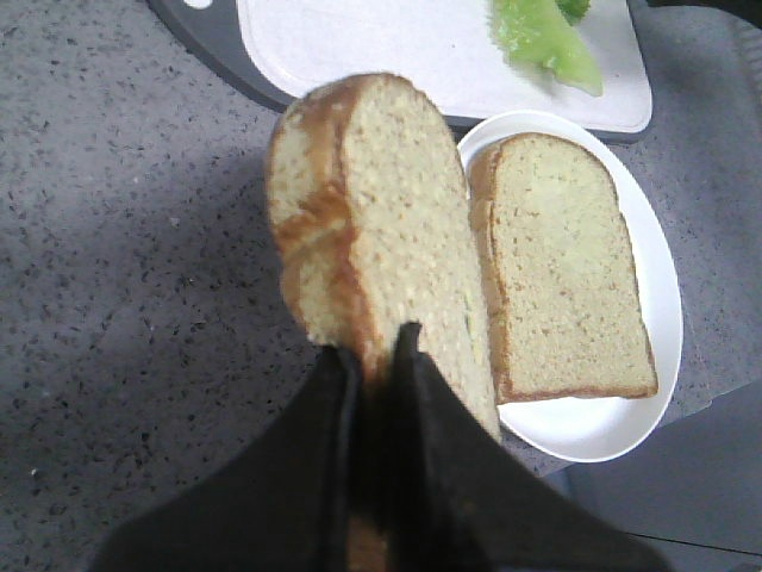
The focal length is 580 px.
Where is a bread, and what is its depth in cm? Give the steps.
Position in the image: (567, 330)
Edge pixels: (540, 134), (577, 396)
Size in pixels = √((577 − 540)² + (396 − 134)²) = 265 px
Real size ≈ 13.9 cm
Depth = focal length × real size ÷ size in pixels = 580 × 13.9 ÷ 265 = 30.4 cm
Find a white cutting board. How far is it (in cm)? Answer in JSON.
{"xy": [305, 44], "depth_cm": 27.3}
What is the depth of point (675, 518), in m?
1.08
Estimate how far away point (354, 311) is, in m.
0.11
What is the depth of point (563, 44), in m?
0.34
